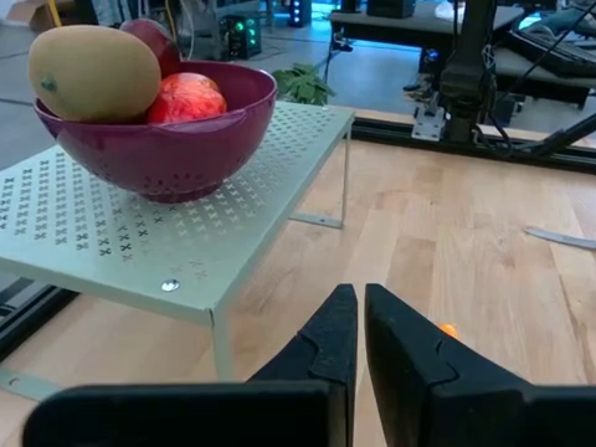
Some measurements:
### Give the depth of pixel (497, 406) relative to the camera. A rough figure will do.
4 centimeters

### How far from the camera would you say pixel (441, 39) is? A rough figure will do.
108 centimeters

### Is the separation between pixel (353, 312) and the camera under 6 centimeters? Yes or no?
no

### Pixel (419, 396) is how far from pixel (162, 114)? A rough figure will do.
23 centimeters

